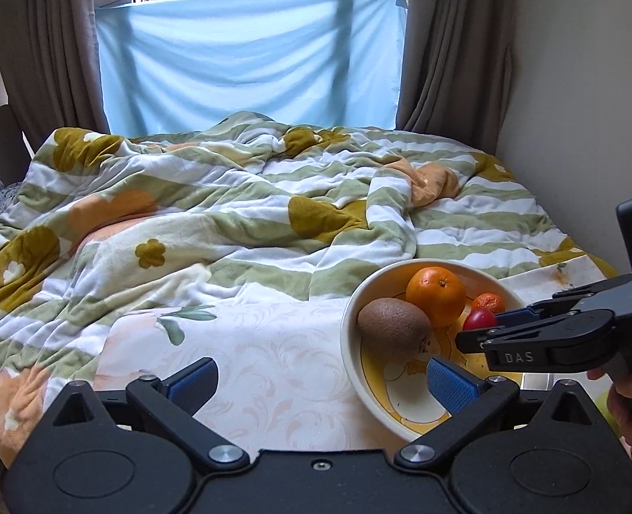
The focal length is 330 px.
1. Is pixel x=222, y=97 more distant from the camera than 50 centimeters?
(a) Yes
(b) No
a
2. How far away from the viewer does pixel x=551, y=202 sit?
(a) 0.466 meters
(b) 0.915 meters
b
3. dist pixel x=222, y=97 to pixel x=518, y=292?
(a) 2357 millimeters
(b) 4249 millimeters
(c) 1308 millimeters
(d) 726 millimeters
c
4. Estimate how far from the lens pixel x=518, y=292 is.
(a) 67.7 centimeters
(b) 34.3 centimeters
b
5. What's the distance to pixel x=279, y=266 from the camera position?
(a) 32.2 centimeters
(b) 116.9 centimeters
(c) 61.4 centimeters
c
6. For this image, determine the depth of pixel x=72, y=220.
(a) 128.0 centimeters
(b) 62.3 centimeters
b
